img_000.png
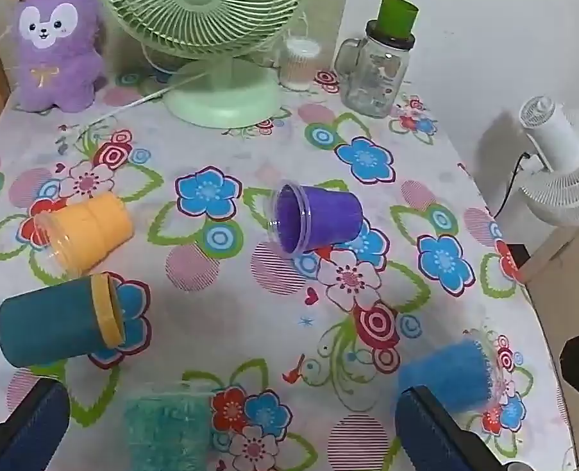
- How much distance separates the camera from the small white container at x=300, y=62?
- Approximately 563 millimeters
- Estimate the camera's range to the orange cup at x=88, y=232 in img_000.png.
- Approximately 323 millimeters
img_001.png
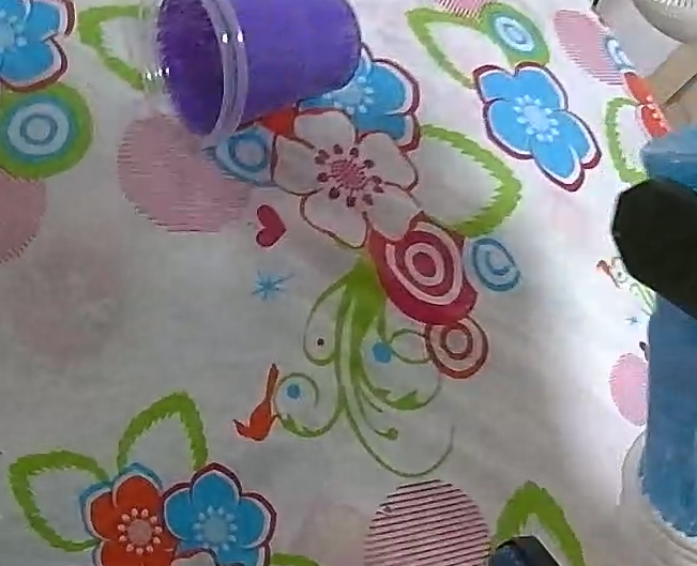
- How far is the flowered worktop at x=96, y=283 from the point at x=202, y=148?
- Approximately 79 millimeters
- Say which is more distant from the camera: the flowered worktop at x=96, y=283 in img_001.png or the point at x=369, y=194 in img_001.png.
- The point at x=369, y=194 in img_001.png
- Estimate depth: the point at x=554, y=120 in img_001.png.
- Approximately 366 millimeters
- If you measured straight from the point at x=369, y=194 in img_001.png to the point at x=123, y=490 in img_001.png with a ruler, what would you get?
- Approximately 168 millimeters
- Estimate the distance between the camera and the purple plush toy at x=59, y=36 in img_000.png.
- Approximately 416 millimeters
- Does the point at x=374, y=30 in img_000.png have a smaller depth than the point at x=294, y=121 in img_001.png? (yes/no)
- No
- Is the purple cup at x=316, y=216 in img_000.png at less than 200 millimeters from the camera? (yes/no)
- No
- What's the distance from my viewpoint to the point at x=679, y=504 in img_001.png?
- Approximately 118 millimeters
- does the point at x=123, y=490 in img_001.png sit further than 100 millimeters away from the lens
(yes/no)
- Yes
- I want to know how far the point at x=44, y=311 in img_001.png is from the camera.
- Approximately 237 millimeters
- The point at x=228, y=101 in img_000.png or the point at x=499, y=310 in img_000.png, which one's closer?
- The point at x=499, y=310 in img_000.png
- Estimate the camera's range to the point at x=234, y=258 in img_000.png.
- Approximately 397 millimeters
